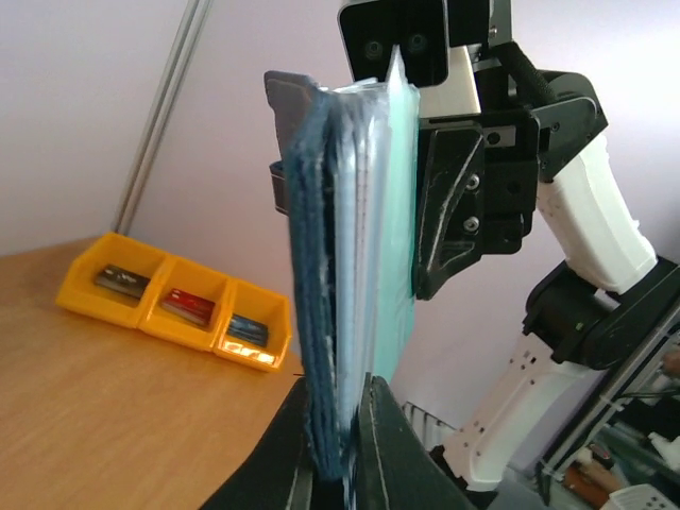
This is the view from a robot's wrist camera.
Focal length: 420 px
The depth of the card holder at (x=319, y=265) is 6.7 centimetres.
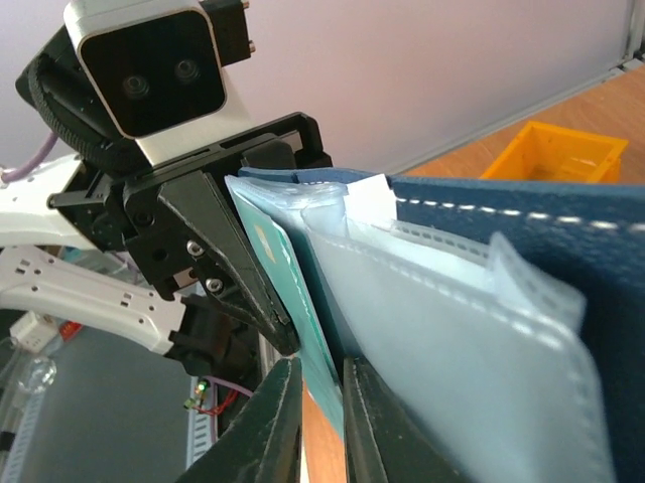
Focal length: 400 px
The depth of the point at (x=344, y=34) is 56.9 centimetres.
